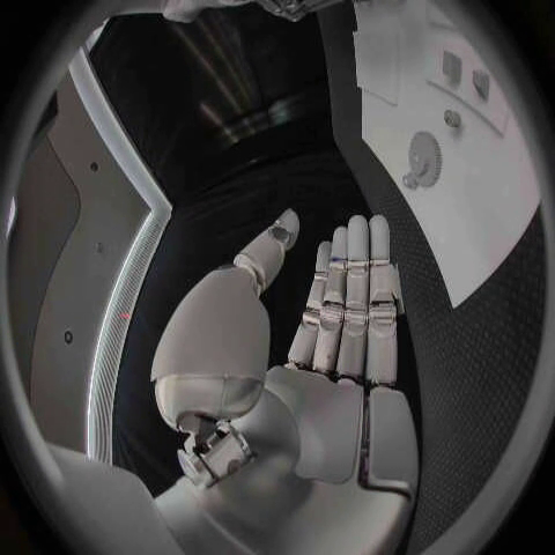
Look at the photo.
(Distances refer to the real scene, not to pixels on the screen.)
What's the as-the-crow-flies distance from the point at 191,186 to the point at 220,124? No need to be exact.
3 feet.
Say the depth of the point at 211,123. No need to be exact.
3 feet.
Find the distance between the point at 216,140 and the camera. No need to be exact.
4 feet.
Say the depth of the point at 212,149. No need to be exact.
4 feet.
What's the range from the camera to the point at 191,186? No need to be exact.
5 feet.
